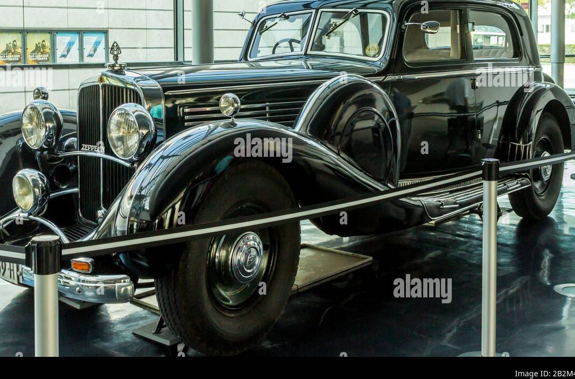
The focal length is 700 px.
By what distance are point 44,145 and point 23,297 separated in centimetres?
95

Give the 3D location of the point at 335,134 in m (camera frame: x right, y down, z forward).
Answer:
(0.27, -0.31, 4.00)

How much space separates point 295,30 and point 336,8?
1.33 ft

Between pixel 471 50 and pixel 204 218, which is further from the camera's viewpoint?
pixel 471 50

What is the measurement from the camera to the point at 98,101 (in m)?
3.85

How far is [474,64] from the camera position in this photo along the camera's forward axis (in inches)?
209

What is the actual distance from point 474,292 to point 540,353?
94 centimetres

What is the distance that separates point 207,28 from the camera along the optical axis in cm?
814

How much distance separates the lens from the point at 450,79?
507cm

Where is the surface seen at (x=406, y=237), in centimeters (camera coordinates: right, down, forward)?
(95, 38, 562)

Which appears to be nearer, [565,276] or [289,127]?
[289,127]

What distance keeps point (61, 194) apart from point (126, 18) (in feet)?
16.8

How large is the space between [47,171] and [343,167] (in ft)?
6.00

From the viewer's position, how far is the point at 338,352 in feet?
11.1

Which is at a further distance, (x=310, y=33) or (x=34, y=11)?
(x=34, y=11)

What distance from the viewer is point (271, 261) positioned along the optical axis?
3454 millimetres

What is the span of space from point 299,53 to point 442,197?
58.8 inches

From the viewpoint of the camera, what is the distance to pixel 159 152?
3.13m

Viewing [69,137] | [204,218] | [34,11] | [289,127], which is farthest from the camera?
[34,11]

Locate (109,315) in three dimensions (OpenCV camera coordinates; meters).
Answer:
(-1.00, 0.71, 3.93)

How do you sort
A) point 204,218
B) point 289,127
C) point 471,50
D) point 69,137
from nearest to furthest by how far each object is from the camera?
point 204,218
point 289,127
point 69,137
point 471,50

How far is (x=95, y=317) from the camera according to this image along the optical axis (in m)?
3.91

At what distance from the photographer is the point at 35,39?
782 centimetres
